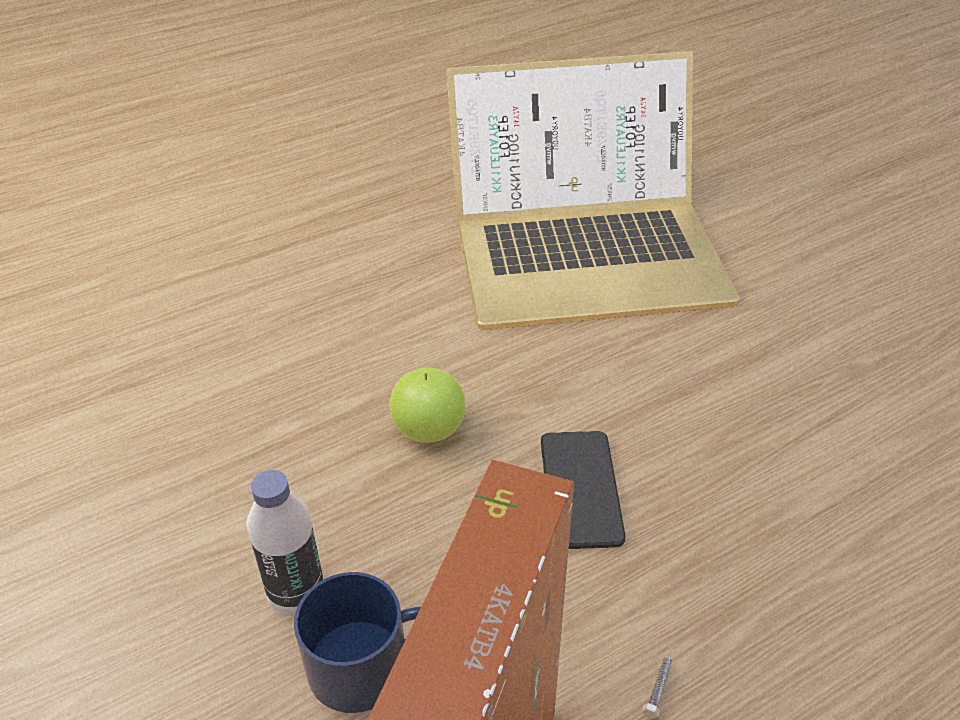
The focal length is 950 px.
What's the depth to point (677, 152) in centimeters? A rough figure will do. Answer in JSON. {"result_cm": 131}
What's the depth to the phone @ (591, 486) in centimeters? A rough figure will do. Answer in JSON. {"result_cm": 96}
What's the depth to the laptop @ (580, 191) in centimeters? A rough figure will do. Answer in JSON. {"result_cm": 131}
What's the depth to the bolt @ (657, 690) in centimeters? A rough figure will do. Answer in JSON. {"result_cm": 80}
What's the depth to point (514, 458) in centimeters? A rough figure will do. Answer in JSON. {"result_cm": 100}
